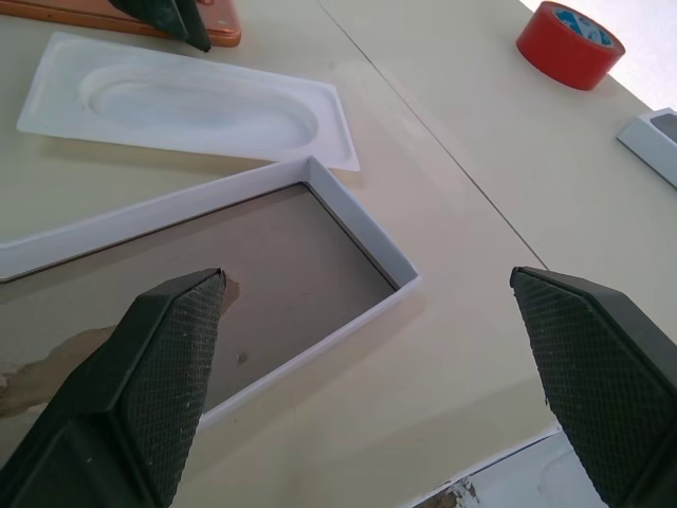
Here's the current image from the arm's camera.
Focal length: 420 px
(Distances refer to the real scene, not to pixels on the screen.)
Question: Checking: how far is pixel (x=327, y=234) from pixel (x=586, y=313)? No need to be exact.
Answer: 16 cm

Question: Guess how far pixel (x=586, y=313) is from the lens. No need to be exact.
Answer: 7 cm

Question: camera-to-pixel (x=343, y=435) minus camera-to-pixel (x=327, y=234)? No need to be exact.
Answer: -6 cm

